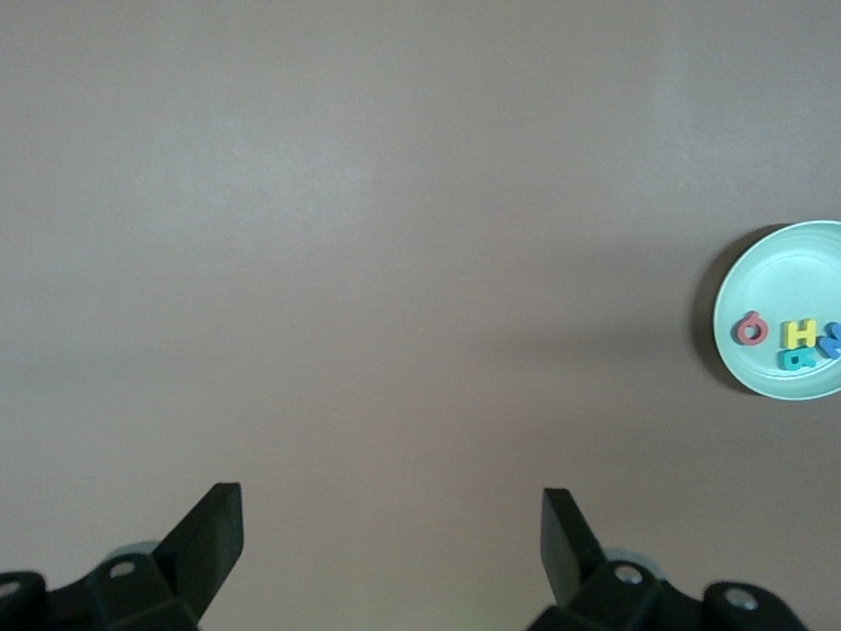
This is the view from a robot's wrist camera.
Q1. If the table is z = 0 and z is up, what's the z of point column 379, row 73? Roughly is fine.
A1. Its height is 0 cm.

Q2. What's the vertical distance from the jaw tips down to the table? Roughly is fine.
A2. The drop is 43 cm.

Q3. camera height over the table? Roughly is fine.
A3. It's 57 cm up.

